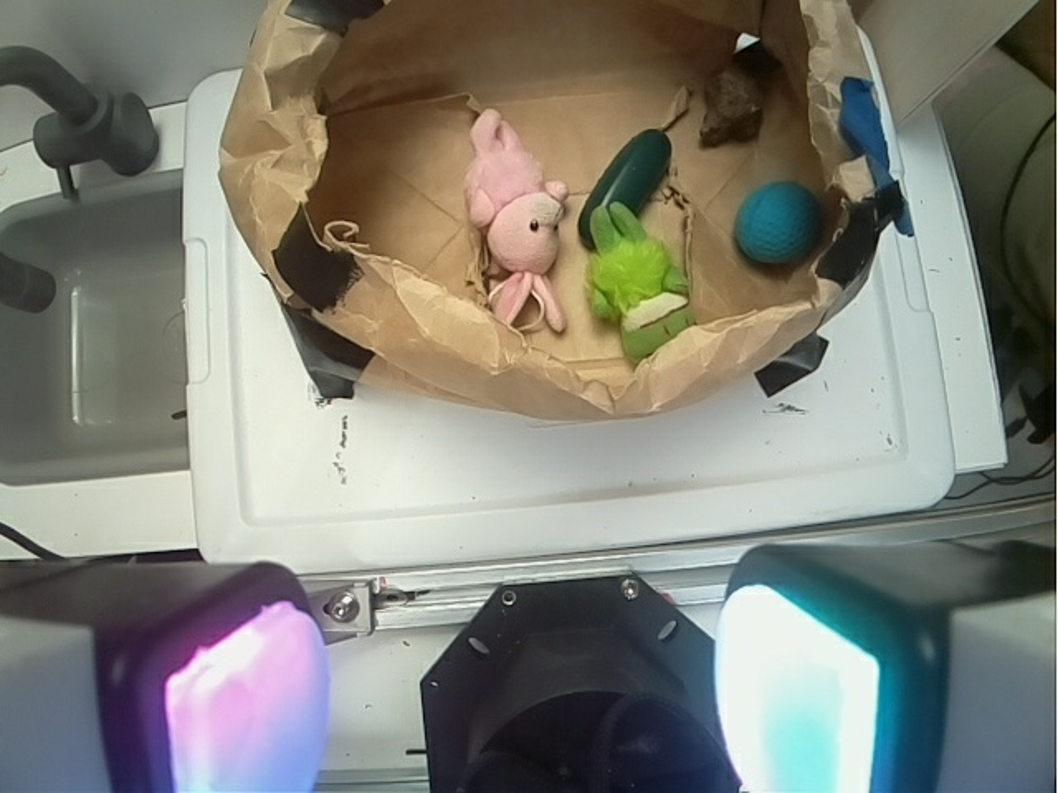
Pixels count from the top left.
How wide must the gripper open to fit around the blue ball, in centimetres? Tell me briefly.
Looks like 4 cm.

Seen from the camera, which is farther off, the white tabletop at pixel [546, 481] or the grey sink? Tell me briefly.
Farther: the grey sink

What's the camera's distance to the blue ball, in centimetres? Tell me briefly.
Roughly 26 cm from the viewpoint.

